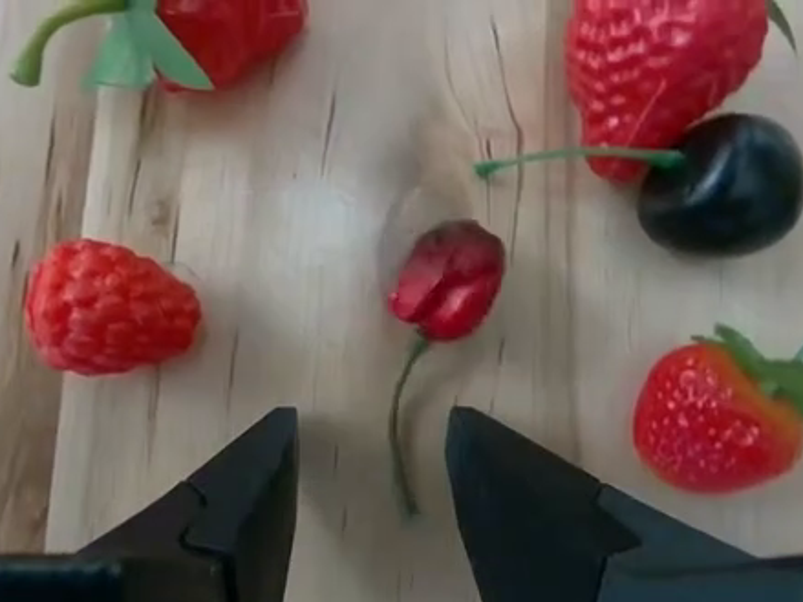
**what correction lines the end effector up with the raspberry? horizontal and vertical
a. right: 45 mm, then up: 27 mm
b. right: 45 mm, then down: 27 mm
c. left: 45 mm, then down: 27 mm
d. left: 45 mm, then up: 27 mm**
d. left: 45 mm, then up: 27 mm

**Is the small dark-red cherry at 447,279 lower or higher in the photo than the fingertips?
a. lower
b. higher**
b. higher

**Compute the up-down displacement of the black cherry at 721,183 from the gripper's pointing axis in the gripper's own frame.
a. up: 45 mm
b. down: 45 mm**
a. up: 45 mm

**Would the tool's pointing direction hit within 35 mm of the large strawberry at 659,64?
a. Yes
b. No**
b. No

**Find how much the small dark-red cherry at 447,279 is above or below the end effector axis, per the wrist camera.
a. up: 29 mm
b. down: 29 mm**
a. up: 29 mm

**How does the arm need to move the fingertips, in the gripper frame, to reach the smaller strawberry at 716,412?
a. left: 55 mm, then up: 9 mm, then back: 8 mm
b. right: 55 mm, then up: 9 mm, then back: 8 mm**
b. right: 55 mm, then up: 9 mm, then back: 8 mm

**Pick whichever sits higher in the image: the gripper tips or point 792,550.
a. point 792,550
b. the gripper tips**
b. the gripper tips

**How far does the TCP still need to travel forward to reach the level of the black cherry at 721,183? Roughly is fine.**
6 mm

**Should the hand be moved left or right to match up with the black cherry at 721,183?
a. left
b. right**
b. right

